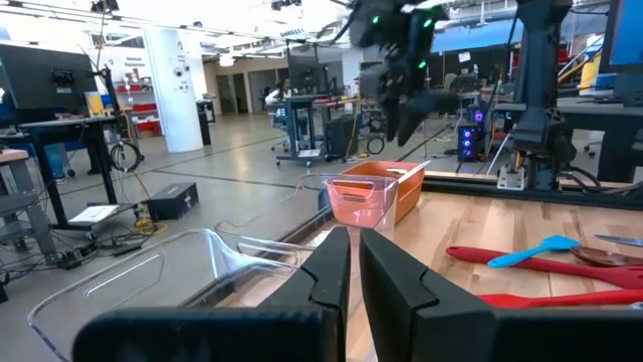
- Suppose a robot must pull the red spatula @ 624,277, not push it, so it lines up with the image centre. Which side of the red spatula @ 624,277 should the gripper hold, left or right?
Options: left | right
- left
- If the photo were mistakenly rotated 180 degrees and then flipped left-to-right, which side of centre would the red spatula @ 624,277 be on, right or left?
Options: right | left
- right
